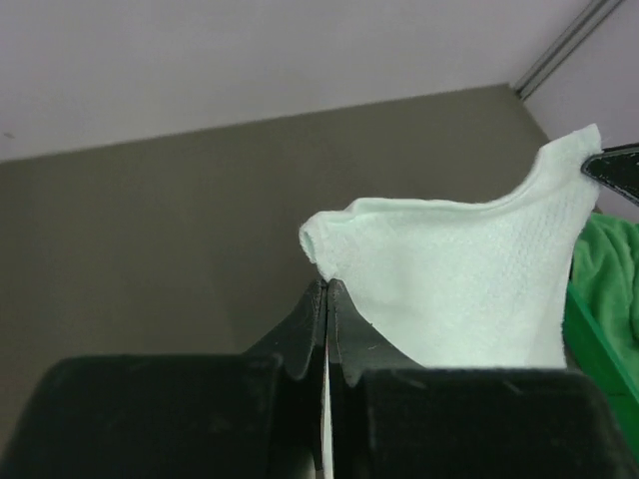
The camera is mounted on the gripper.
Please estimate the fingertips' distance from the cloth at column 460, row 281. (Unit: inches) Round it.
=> 4
